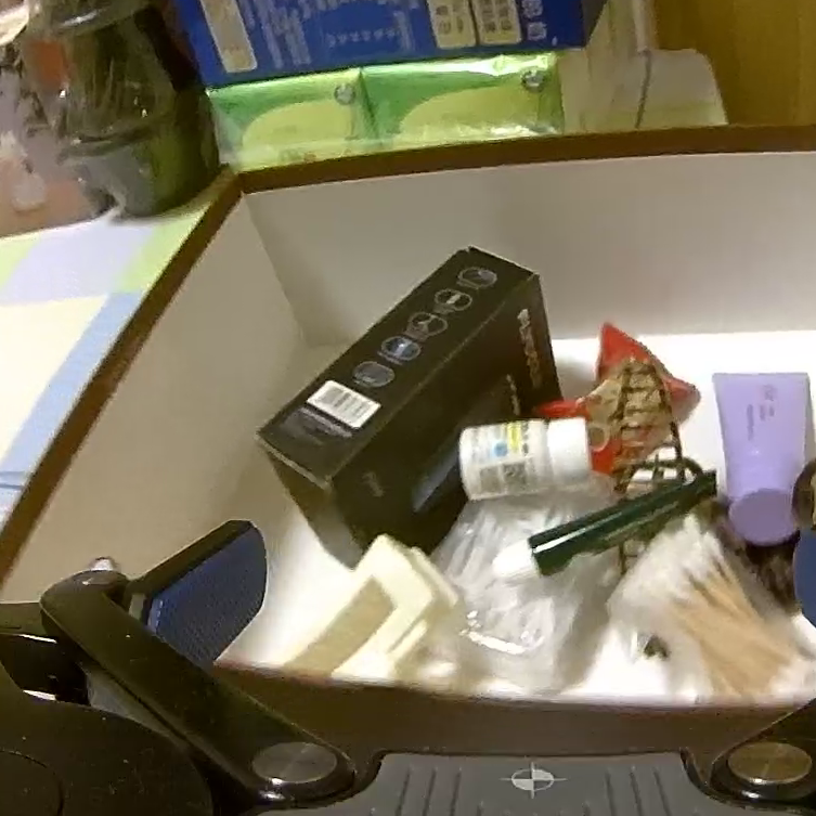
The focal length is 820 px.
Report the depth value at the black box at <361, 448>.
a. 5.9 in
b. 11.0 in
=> b. 11.0 in
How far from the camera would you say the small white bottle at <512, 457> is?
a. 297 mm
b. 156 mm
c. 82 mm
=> a. 297 mm
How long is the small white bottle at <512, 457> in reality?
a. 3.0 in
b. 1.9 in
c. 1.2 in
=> b. 1.9 in
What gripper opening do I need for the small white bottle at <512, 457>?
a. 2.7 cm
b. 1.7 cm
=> a. 2.7 cm
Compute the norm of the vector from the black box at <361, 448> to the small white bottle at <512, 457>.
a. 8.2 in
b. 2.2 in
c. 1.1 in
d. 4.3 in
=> b. 2.2 in
